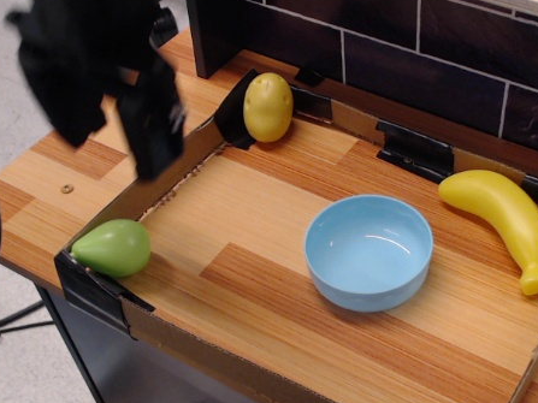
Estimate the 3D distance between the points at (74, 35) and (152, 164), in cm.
6.8
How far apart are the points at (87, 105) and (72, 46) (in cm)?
6.8
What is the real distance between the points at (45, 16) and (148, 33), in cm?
4.4
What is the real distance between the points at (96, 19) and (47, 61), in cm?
5.4
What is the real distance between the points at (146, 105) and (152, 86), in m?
0.009
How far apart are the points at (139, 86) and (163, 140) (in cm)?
3.8
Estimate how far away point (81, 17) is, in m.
0.308
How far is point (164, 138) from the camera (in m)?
0.359
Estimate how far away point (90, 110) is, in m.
0.387
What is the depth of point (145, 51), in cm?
32.7
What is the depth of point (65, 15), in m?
0.306
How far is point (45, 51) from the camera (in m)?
0.353
